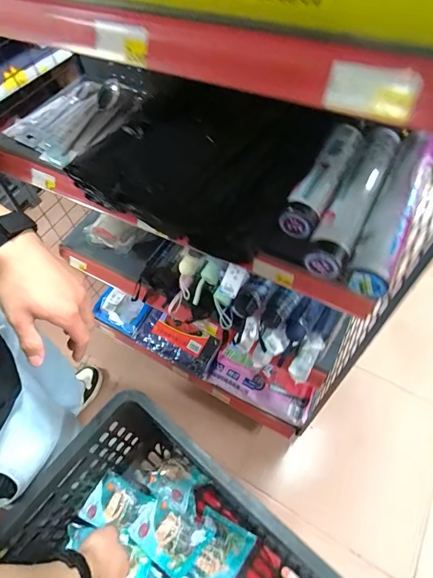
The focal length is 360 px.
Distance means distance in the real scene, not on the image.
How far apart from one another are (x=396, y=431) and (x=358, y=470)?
16.6 cm

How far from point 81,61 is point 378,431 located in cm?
128.5

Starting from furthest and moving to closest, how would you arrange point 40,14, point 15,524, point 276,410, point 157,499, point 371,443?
point 371,443 > point 276,410 > point 157,499 > point 15,524 > point 40,14

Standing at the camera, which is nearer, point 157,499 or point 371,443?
point 157,499

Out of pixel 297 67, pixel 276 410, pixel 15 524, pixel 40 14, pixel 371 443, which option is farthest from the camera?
pixel 371 443

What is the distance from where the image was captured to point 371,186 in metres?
0.480

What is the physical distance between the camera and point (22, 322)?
359mm

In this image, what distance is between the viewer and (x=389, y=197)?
46.2 cm

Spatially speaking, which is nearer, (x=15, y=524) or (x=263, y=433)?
(x=15, y=524)

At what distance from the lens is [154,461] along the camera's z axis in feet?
2.360

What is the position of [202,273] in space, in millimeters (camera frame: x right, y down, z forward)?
(-30, -33, 723)

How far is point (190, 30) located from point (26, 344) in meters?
0.335

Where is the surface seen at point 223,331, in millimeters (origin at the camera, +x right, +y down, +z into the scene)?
(15, 90, 783)

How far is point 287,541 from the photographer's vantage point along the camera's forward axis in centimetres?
45.0

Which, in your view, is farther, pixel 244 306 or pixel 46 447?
pixel 244 306

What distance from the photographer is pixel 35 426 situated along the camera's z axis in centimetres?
50.0

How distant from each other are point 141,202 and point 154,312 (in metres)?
0.758

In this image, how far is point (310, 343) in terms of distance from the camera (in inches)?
27.77

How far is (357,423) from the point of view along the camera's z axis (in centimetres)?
116.2

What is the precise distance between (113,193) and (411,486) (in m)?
1.135

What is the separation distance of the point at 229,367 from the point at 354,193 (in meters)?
0.721

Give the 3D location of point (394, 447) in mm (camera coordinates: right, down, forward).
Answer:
(528, 467, 1107)

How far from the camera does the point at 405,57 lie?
22.7 centimetres
